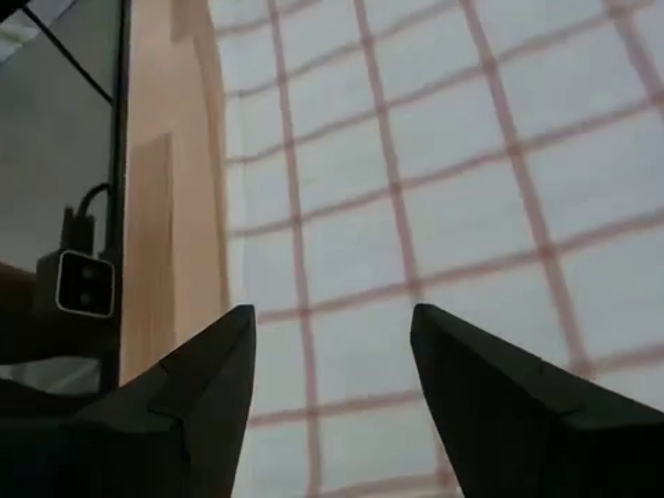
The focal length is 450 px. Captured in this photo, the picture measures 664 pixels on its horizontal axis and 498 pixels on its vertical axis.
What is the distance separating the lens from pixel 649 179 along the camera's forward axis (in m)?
0.213

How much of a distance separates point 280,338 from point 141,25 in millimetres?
351

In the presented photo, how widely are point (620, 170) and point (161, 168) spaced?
11.93 inches

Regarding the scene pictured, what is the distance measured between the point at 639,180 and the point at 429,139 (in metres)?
0.103

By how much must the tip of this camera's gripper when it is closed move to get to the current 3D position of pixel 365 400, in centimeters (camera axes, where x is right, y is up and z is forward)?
(1.5, -5.9, 12.4)

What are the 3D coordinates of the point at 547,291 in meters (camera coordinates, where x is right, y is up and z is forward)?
(0.100, -0.020, 0.216)

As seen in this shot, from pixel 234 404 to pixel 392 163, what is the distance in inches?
8.34

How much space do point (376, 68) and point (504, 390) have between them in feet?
0.865

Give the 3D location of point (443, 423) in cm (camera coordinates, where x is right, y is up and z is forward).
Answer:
(2.2, -3.5, 9.2)

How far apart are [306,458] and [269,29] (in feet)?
1.007

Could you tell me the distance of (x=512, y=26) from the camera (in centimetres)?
26.4

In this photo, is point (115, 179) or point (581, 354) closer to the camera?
point (581, 354)

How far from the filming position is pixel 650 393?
190 mm

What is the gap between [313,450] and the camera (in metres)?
0.236

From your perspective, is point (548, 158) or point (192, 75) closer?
point (548, 158)

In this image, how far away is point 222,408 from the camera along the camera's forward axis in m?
0.072

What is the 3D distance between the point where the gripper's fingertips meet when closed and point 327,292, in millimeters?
151

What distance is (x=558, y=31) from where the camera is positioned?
9.95 inches

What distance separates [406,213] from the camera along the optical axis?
0.256 meters

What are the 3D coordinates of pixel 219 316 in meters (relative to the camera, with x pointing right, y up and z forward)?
(-0.073, -0.043, 0.286)

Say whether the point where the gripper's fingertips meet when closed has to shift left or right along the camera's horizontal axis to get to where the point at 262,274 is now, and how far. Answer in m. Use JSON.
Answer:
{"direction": "left", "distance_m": 0.047}

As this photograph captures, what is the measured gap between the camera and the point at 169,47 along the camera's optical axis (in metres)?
0.395

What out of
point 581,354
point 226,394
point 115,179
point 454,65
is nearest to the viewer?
point 226,394

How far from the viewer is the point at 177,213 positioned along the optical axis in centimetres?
32.7

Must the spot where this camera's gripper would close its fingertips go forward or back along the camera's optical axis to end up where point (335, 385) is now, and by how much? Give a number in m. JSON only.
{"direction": "forward", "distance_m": 0.132}

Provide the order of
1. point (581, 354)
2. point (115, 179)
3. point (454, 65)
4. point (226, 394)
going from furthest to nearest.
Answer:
point (115, 179)
point (454, 65)
point (581, 354)
point (226, 394)

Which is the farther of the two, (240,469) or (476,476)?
(240,469)
